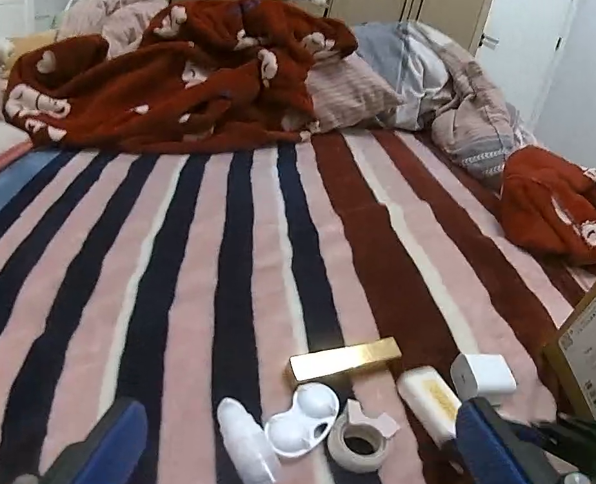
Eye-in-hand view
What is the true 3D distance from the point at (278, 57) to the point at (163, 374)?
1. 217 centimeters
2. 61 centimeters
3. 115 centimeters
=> 2
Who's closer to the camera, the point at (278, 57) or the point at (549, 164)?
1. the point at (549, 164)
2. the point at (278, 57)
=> 1
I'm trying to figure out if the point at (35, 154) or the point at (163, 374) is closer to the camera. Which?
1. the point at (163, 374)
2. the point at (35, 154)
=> 1
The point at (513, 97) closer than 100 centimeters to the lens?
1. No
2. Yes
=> 1
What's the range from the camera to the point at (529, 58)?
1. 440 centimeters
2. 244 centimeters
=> 2
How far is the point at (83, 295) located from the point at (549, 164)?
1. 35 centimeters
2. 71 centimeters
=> 2
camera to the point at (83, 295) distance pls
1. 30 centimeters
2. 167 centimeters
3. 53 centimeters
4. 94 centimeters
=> 1
